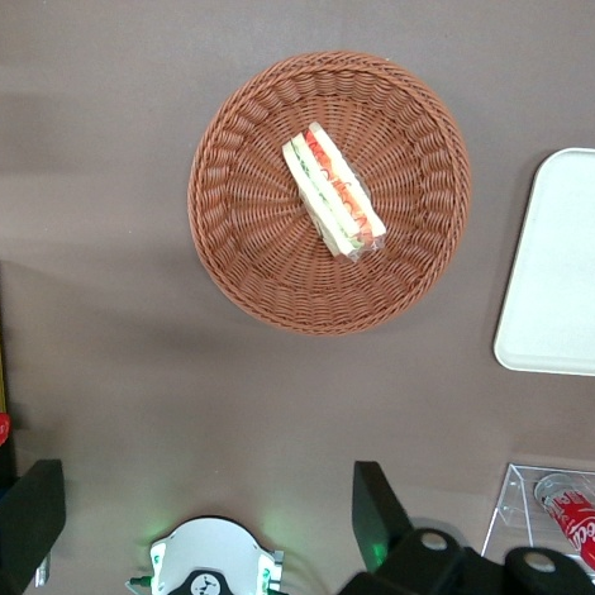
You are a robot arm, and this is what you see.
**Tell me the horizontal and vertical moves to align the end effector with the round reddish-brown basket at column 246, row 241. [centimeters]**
Right: 1.1cm / up: 6.3cm.

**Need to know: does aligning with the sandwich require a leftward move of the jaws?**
No.

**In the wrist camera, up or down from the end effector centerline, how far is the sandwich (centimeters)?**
Up: 10.7cm.

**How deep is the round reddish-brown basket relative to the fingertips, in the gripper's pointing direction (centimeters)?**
42.8cm.

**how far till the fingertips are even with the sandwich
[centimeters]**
32.8cm.

